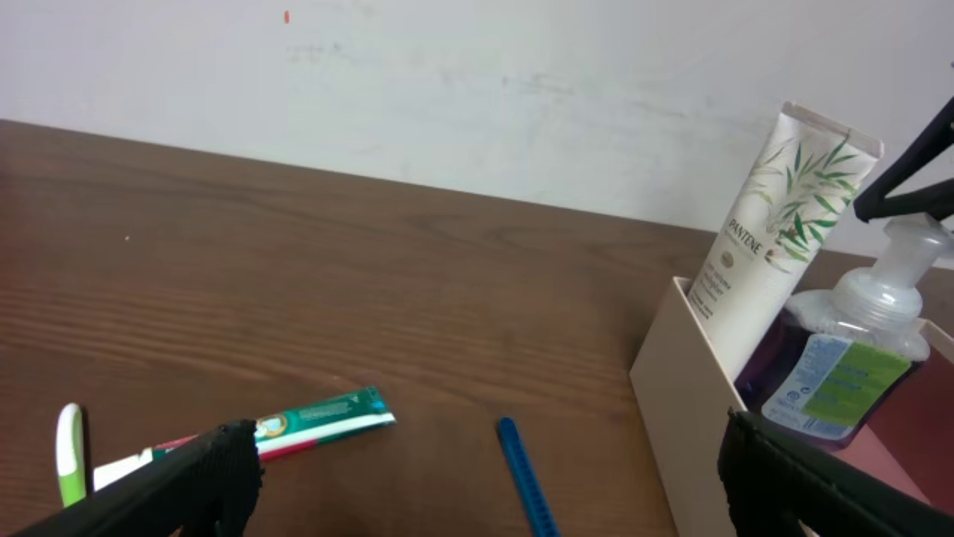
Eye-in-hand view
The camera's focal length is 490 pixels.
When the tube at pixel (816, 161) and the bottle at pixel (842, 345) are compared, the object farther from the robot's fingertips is the bottle.
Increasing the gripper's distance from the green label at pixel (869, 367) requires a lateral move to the left.
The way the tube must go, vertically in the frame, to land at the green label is down.
